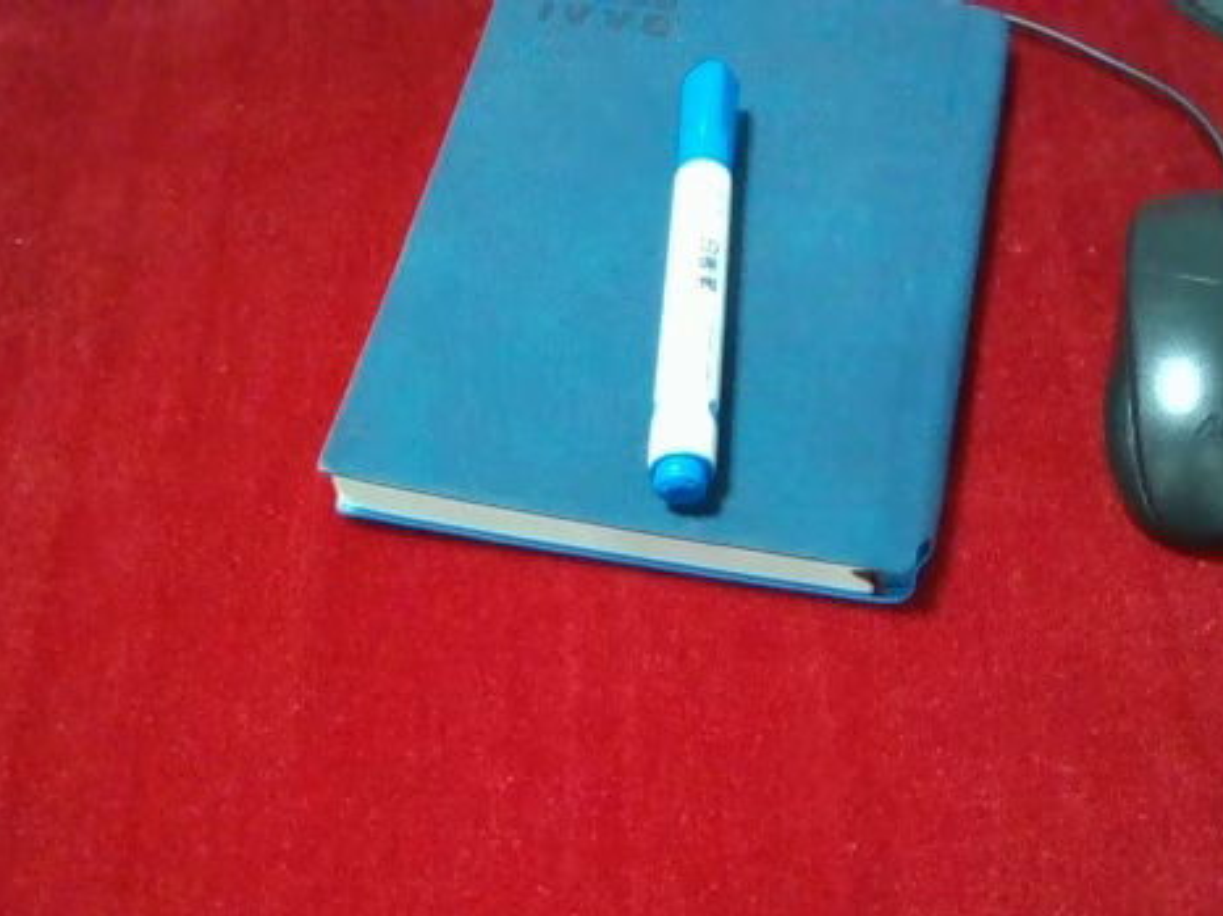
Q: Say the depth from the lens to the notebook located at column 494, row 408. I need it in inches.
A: About 16 inches
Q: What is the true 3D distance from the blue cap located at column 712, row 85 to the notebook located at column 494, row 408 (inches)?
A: About 5 inches
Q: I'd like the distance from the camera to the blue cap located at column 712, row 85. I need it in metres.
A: About 0.45 metres
